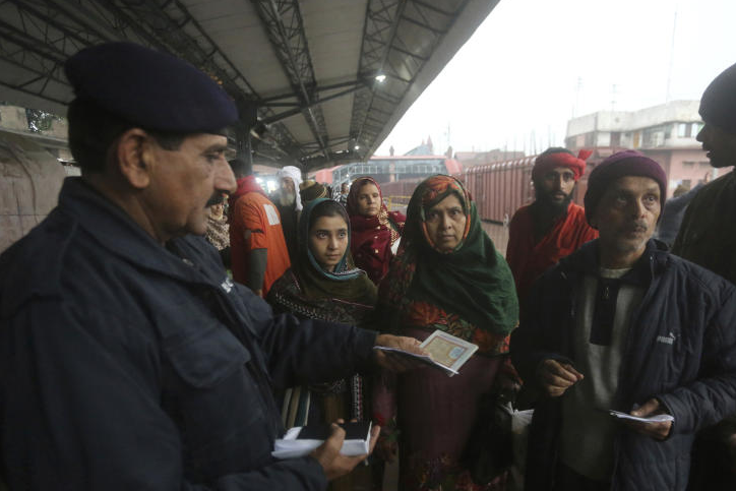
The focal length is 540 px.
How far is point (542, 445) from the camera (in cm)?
130.0
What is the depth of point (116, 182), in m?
0.80
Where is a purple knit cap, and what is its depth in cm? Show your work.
Location: (618, 171)
Edge pixels: (586, 190), (658, 164)
Size in pixels = √((658 − 586)² + (190 − 164)²) = 77 px
Physical size ≈ 17.2 cm
Distance = focal length × physical size / size in pixels = 540 × 17.2 / 77 = 120.6 cm
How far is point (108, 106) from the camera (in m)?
0.74
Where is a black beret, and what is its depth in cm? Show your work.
Location: (149, 88)
Edge pixels: (66, 62), (235, 117)
Size in pixels = √((235 − 66)² + (117 − 62)²) = 178 px
Physical size ≈ 25.0 cm
Distance = focal length × physical size / size in pixels = 540 × 25.0 / 178 = 75.8 cm
